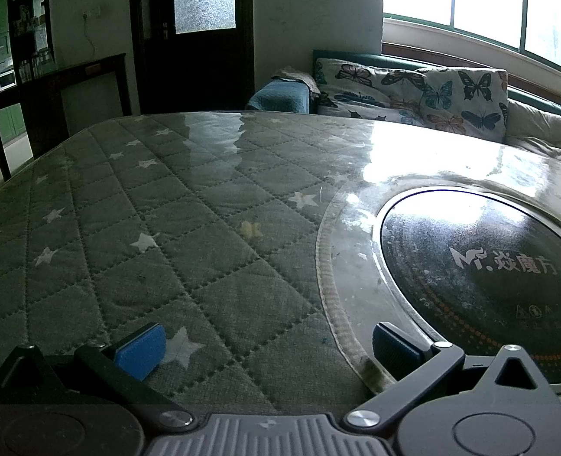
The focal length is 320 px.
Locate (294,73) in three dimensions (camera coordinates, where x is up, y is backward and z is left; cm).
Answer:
(83.7, -160.2, -8.1)

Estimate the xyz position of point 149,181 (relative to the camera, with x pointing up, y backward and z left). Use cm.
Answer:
(4.8, -30.5, 13.2)

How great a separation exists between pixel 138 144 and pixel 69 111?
2.40 meters

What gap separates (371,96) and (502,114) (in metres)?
0.82

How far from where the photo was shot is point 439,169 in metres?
0.35

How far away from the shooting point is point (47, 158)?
0.40 m

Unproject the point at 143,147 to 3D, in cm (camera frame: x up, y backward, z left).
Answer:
(10.9, -39.1, 18.1)

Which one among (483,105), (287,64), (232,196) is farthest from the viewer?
(287,64)

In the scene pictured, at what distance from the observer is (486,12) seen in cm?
183.6

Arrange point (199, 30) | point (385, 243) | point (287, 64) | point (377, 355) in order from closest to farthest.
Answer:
point (377, 355), point (385, 243), point (287, 64), point (199, 30)

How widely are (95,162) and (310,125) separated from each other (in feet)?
1.00

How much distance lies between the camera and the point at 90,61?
1.81 m

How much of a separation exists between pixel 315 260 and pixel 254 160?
0.17 metres

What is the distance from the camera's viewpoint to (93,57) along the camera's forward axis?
6.150ft

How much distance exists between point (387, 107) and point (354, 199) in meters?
1.51

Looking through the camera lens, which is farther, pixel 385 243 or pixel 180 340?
pixel 385 243

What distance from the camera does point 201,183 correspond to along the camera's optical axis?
0.980 ft

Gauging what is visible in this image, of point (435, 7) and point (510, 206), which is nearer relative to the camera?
point (510, 206)

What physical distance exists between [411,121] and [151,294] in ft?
5.40

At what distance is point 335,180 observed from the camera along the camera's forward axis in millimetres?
307

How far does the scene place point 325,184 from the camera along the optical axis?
300 mm

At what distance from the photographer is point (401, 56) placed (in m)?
1.86

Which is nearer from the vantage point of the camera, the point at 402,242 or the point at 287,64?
the point at 402,242
